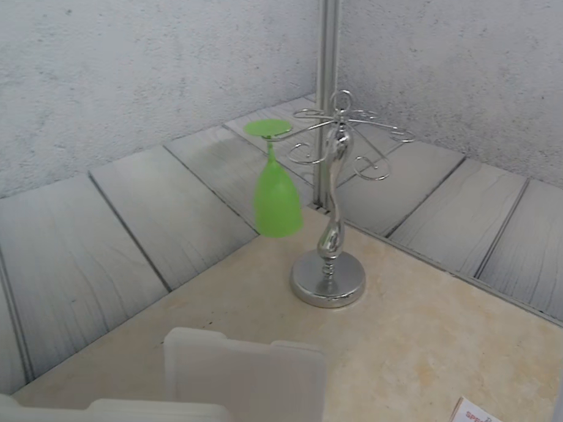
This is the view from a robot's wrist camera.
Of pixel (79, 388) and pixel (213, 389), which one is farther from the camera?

pixel (79, 388)

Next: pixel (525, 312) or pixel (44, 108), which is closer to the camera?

pixel (44, 108)

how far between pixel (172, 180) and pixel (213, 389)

about 39.2 cm

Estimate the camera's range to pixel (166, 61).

about 65.8 cm

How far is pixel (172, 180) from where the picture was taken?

about 72.6 cm

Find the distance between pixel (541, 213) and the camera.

about 70.2 cm

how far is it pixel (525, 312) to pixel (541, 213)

about 17.8 cm

